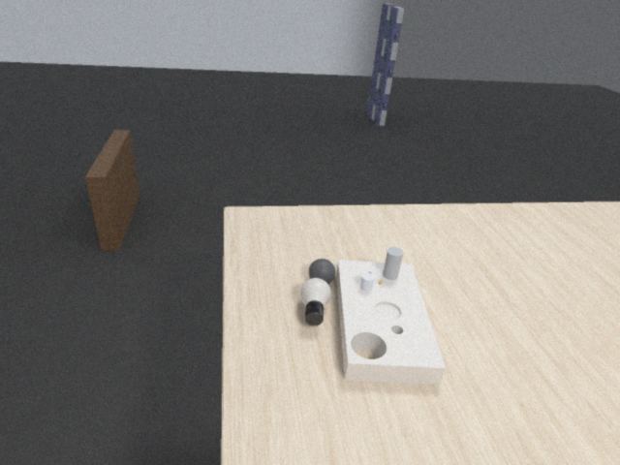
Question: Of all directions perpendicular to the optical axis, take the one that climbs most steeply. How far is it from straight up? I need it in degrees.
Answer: 32

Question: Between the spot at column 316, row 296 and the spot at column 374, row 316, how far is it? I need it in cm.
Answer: 8.4

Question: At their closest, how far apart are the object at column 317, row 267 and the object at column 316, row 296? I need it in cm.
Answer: 1.1

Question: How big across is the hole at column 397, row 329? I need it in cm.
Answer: 1.6

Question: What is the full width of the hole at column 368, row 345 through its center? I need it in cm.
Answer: 4.5

